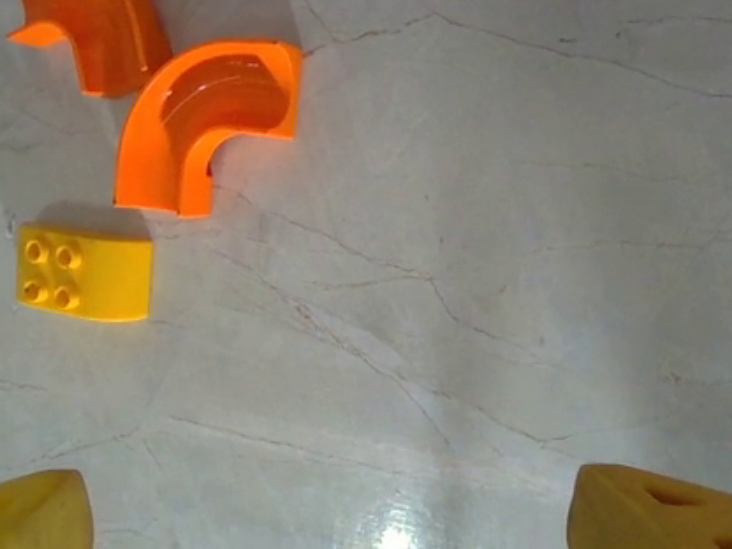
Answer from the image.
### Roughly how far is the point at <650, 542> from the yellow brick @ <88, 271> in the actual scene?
About 23.2 cm.

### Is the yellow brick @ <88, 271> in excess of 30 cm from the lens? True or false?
False.

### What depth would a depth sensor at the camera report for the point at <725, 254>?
About 20.3 cm.

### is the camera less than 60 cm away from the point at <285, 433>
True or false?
True.

